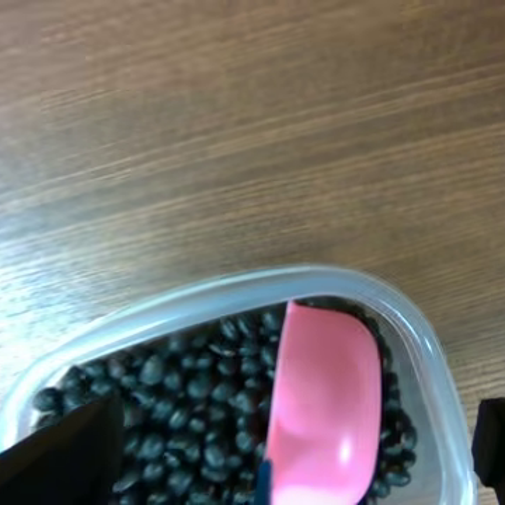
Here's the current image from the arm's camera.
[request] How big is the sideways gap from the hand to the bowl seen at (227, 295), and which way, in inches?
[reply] Relative to the jaws, the side-to-side position of the bowl seen at (227, 295) is 1.0 in to the left.
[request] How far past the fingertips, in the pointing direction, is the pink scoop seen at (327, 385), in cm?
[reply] Projected onto the approach axis, the distance from the fingertips to the pink scoop seen at (327, 385) comes to 4.4 cm.
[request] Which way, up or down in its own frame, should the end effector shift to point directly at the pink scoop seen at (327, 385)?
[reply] For pointing at the pink scoop seen at (327, 385), the required vertical shift in gripper coordinates is down.
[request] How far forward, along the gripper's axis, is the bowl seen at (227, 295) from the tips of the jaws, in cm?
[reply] The forward distance from the fingertips along the approach axis to the bowl seen at (227, 295) is 6.0 cm.
